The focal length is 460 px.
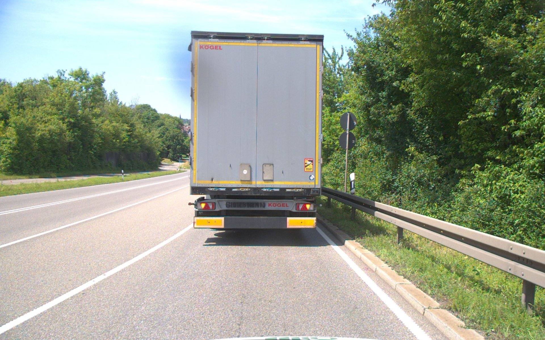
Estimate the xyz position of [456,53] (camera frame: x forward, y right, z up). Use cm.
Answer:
(1146, 448, 271)

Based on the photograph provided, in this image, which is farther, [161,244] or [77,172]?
[77,172]

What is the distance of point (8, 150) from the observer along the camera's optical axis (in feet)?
132

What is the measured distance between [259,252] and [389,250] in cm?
230

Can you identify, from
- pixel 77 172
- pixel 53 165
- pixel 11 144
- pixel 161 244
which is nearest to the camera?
pixel 161 244

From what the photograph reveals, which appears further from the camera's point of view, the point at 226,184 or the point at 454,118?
the point at 454,118

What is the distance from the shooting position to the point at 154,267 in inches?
272

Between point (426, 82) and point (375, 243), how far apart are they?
19.1ft

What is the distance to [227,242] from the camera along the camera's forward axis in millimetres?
9272

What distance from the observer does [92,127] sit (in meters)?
59.2

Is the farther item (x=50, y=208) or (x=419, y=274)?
(x=50, y=208)

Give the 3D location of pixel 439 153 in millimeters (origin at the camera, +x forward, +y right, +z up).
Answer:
(14674, 5217, 434)

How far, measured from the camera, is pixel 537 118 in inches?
338

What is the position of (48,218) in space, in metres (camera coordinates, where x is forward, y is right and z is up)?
(13.23, -6.58, -1.41)

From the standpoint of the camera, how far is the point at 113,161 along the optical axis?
2905 inches

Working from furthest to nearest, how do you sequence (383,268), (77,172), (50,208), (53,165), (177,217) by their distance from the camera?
1. (77,172)
2. (53,165)
3. (50,208)
4. (177,217)
5. (383,268)

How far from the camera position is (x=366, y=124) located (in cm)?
2147

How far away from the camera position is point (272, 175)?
906 centimetres

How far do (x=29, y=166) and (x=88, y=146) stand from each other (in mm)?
15677

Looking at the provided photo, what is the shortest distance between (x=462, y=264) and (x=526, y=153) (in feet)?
13.2

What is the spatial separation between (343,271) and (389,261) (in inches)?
29.0

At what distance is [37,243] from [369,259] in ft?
20.7

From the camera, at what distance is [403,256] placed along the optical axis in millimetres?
7190
